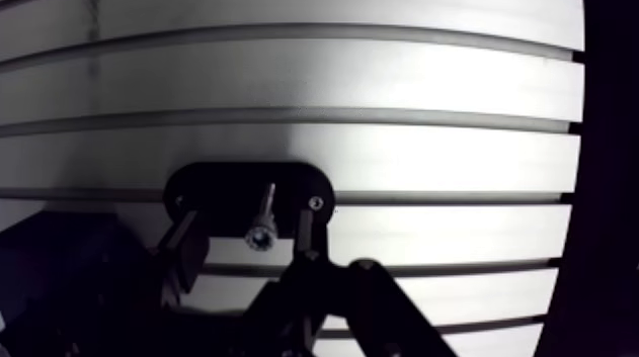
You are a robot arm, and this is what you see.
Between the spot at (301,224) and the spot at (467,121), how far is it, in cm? 13.4 cm
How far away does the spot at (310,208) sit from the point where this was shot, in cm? 22.3 cm
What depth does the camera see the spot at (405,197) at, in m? 0.242 m
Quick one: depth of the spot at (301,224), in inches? 6.5 in
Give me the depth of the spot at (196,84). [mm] 220 mm
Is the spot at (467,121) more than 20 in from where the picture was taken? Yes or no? no
